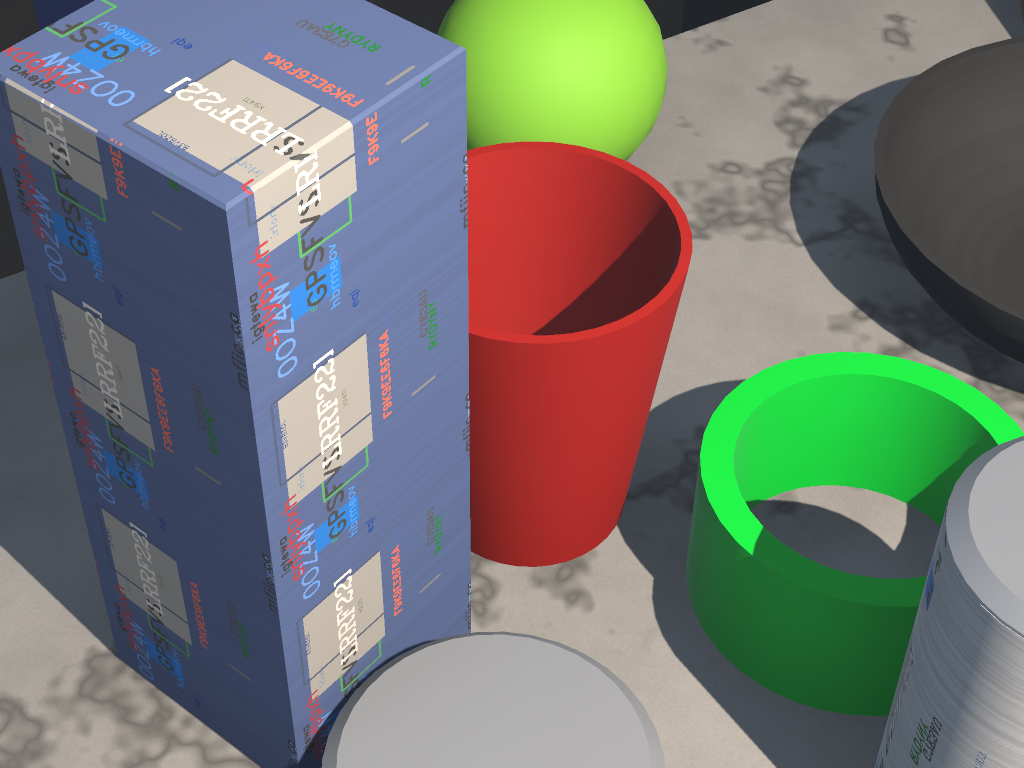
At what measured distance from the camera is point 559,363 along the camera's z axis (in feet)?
1.480

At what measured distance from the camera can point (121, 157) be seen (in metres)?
0.342

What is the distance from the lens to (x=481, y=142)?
61.7 cm

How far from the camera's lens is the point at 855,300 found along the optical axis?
610 millimetres

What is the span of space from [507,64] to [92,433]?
0.763 feet

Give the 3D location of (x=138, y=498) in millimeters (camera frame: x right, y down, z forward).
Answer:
(-90, 27, 428)

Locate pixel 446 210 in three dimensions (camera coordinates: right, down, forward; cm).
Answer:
(-1.4, -3.8, 38.9)

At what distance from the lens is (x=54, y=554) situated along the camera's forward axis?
52.6 centimetres

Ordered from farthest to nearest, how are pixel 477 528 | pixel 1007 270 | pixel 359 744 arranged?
1. pixel 1007 270
2. pixel 477 528
3. pixel 359 744

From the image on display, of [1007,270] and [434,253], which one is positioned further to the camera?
[1007,270]

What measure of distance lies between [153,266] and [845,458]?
0.256m

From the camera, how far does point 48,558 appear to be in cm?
52.5

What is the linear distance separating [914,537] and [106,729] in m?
0.241

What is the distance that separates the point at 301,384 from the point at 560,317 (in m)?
0.172

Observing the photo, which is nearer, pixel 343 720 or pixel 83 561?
pixel 343 720

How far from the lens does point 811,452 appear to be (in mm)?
538

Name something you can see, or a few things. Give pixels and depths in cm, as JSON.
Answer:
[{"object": "cup", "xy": [570, 390], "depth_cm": 46.1}]

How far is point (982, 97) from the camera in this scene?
64.1 cm
